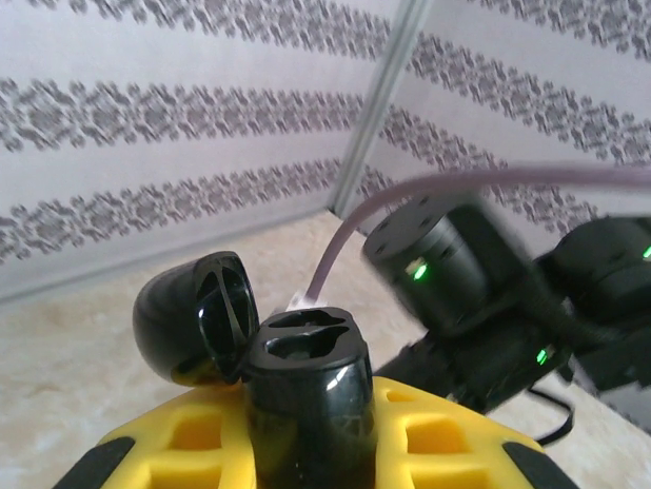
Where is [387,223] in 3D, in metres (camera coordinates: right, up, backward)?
(0.036, 0.012, -0.243)

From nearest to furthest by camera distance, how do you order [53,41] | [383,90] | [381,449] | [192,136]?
[381,449] < [53,41] < [192,136] < [383,90]

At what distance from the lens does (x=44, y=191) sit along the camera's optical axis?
0.438 meters

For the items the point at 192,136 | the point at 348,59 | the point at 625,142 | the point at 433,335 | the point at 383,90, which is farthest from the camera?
the point at 383,90

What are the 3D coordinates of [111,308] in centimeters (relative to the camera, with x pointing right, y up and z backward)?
(-25.8, -7.7, -48.9)

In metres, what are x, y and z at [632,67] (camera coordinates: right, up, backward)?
(0.425, 0.244, -0.578)

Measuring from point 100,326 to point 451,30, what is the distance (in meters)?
0.704

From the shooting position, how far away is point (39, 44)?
1.195ft

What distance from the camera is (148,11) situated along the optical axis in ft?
1.370

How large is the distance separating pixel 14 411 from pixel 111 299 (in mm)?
162

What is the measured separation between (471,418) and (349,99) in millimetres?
762

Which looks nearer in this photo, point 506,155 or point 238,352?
point 238,352

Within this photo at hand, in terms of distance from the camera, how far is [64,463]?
34.2cm

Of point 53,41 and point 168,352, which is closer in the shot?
point 168,352

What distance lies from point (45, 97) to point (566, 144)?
69.5cm

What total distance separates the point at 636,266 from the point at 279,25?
0.515 m

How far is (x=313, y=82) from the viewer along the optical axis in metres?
0.672

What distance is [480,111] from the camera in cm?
71.3

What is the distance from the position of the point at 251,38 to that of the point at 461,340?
0.471 m

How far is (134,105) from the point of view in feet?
1.522

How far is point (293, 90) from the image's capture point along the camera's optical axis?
647 millimetres

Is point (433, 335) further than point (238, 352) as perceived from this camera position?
Yes

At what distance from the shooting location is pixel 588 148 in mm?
632
